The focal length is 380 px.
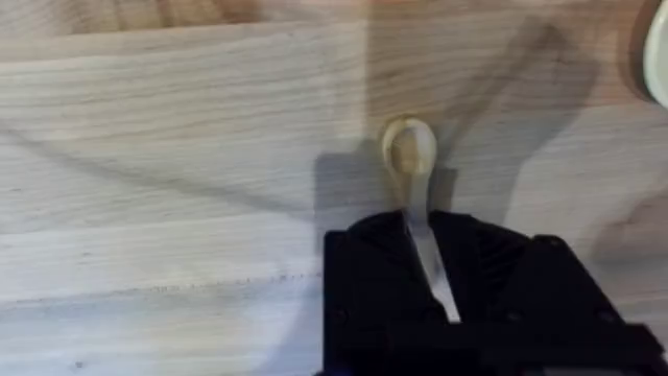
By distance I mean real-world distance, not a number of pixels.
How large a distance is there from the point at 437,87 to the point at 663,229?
0.582 feet

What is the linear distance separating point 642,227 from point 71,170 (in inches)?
12.33

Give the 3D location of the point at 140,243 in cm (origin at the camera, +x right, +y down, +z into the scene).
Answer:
(-10.2, 2.8, 20.3)

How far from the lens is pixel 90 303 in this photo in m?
0.222

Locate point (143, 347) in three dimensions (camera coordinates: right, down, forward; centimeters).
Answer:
(-12.1, 10.1, 24.6)

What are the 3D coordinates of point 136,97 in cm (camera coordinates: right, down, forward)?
(-8.3, -4.0, 16.3)

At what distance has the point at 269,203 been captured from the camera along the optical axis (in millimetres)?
197

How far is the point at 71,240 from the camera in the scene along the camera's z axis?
198mm

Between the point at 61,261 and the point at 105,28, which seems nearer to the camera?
the point at 105,28

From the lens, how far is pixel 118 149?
17.5cm

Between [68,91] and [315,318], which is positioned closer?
[68,91]

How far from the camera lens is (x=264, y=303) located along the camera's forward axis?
23.4 centimetres

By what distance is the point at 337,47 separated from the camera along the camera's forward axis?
0.159 m

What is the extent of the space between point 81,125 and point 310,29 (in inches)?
4.28

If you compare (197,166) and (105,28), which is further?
(197,166)

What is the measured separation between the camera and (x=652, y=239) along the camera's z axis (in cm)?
23.3

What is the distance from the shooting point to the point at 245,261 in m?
0.216

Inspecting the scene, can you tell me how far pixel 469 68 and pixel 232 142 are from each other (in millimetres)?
112

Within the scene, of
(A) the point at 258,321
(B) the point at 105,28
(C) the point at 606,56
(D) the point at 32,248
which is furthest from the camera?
(A) the point at 258,321

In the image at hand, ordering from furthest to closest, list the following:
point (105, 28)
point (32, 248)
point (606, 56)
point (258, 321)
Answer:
point (258, 321)
point (32, 248)
point (606, 56)
point (105, 28)

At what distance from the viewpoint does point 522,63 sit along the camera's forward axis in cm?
16.8

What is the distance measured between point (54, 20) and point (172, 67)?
0.044 m

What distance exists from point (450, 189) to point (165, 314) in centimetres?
18.4
